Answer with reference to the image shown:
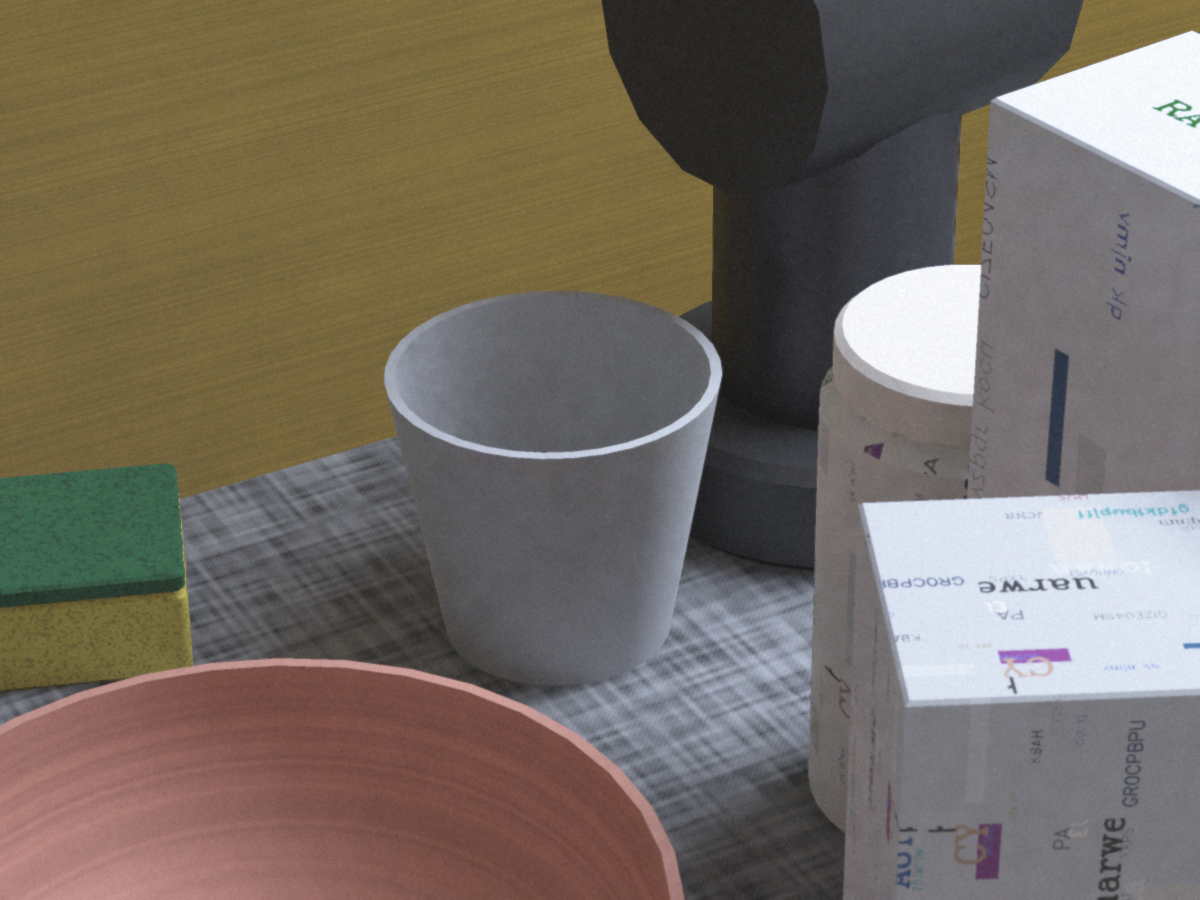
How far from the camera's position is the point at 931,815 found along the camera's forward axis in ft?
1.792

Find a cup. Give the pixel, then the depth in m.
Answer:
(556, 523), 0.825 m

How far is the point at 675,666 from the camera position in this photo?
872mm

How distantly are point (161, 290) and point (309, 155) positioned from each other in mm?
76

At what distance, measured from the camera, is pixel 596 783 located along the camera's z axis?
0.722 meters

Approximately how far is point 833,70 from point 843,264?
0.263 ft

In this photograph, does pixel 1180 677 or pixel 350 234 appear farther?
pixel 350 234

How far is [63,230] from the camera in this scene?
1.147 m

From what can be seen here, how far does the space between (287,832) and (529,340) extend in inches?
7.35

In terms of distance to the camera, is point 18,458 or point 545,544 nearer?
point 545,544

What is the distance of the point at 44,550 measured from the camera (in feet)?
2.832

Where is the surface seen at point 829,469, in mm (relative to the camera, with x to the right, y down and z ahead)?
(55, 5, 754)

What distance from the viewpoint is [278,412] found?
48.54 inches

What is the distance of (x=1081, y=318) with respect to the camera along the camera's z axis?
646 mm

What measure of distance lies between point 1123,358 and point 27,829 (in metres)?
0.285

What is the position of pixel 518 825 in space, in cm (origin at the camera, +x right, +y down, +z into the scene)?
(-1.9, 8.9, 74.4)

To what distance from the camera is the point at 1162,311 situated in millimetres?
625

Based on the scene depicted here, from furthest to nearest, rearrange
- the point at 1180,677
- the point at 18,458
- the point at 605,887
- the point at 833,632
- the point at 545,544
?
1. the point at 18,458
2. the point at 545,544
3. the point at 833,632
4. the point at 605,887
5. the point at 1180,677
